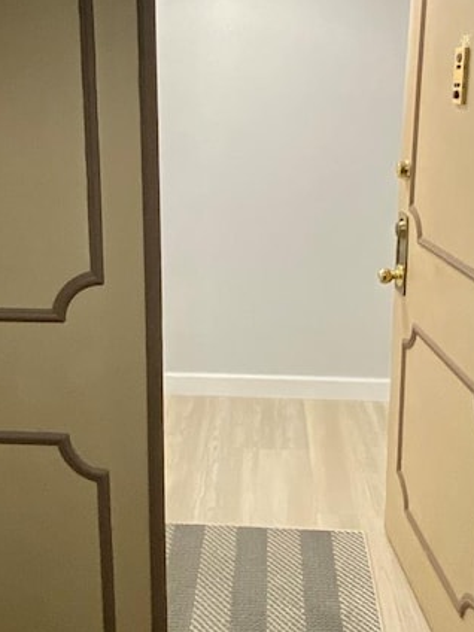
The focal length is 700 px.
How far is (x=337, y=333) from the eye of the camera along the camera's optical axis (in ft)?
11.1

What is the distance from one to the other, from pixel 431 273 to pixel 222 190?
152 cm

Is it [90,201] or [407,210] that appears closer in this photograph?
[90,201]

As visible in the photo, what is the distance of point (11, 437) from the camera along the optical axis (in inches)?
57.5

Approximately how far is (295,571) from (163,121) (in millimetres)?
1938

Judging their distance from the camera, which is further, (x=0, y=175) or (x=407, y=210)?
(x=407, y=210)

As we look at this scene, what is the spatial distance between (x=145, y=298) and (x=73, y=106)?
38cm

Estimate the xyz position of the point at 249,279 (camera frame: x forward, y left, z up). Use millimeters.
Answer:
(3307, -59, 181)

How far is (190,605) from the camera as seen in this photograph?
221 cm

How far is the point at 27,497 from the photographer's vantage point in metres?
1.51

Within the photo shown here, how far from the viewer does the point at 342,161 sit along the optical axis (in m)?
3.10

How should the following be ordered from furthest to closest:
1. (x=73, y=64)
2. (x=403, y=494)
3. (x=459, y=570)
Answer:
1. (x=403, y=494)
2. (x=459, y=570)
3. (x=73, y=64)

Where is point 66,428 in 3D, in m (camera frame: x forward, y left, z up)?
(1.45, 0.34, -0.22)

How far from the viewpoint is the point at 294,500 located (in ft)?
8.96

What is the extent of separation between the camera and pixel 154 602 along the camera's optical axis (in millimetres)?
1563

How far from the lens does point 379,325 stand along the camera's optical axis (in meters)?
3.35

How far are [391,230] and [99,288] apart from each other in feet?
6.89

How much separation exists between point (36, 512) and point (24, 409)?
23cm

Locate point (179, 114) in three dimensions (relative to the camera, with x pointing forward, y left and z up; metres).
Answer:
(3.10, 0.26, 0.92)

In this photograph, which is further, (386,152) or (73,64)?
(386,152)

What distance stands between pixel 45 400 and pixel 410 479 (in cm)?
119

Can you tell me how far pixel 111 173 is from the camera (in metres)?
1.28

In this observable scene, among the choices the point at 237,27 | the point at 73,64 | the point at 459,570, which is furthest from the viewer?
the point at 237,27
